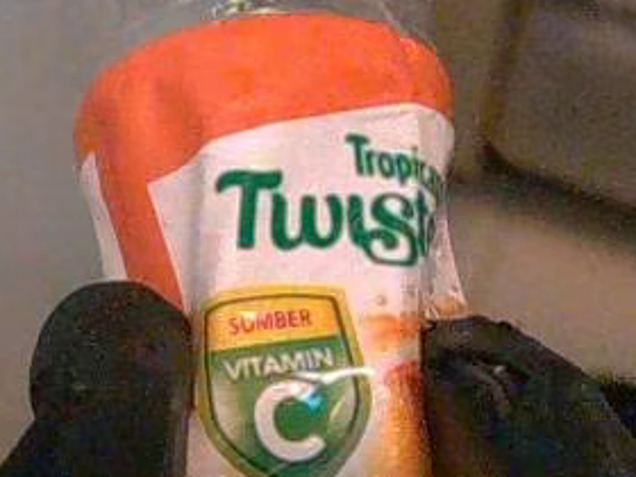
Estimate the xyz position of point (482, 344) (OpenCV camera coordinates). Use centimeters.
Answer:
(1.6, 1.0, 9.2)

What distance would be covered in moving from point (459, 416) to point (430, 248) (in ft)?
0.080

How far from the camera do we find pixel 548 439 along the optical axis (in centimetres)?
7.6

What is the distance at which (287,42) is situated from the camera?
0.342ft

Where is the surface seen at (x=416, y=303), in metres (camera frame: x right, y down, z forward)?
(0.010, 0.007, 0.099)

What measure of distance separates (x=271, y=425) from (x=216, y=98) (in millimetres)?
36

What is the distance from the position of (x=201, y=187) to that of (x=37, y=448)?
0.036 metres

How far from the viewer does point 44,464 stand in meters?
0.070

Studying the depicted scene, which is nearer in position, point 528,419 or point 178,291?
point 528,419

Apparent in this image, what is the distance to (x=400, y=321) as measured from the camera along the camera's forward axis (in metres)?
0.097

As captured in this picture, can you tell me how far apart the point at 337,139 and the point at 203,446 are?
0.035 metres

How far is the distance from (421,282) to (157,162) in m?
0.032

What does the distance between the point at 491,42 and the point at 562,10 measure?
0.055 meters

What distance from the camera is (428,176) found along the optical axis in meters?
0.107

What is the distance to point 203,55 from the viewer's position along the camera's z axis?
0.104 m

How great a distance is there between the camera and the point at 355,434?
9.2 centimetres

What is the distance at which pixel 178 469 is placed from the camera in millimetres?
83

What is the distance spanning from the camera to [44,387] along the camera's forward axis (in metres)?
0.083

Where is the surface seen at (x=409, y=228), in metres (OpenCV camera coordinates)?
(0.010, -0.001, 0.101)
